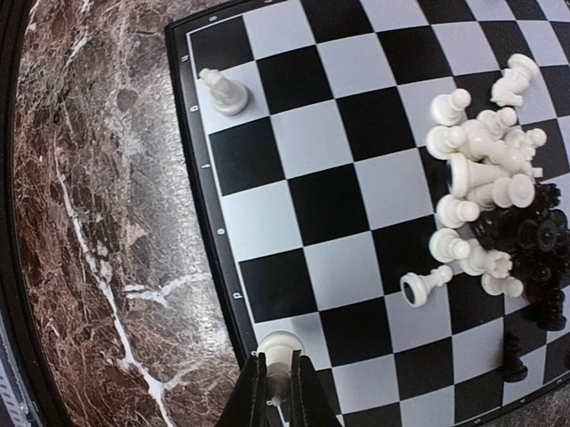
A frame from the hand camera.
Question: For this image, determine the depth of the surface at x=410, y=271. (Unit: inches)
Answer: Approximately 5.2 inches.

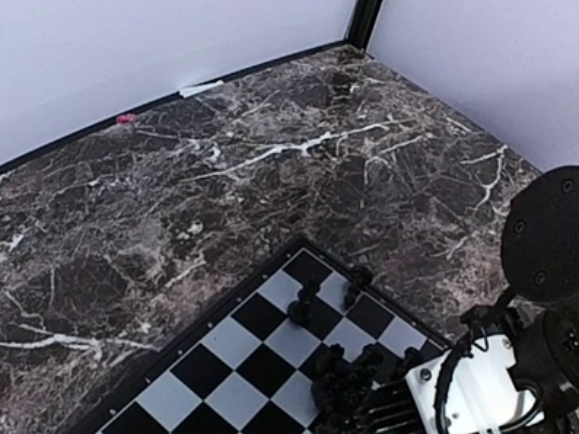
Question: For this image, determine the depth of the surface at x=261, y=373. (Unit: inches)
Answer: Approximately 13.1 inches.

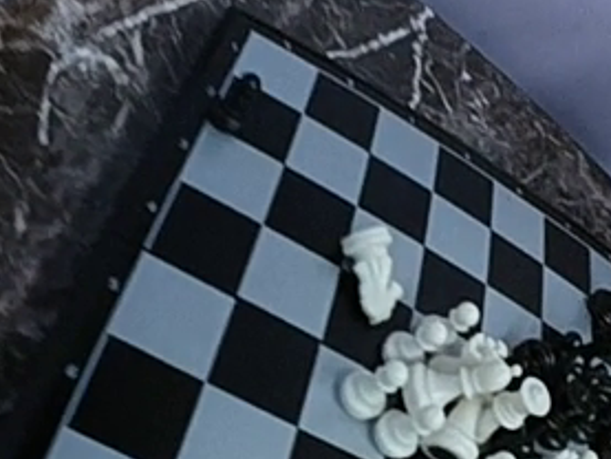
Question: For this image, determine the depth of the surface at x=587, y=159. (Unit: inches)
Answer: Approximately 17.4 inches.

